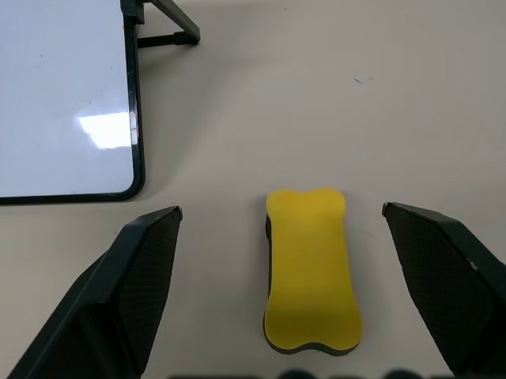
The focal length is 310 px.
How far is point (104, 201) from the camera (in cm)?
17.7
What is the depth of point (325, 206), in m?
0.143
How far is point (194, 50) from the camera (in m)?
0.212
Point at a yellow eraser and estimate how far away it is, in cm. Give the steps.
Position in the image: (309, 268)
Edge pixels: (313, 189), (313, 348)
Size in pixels = 348 - 189 = 159 px
True size ≈ 6.8 cm
Distance from the camera = focal length × true size / size in pixels = 310 × 6.8 / 159 = 13.3 cm
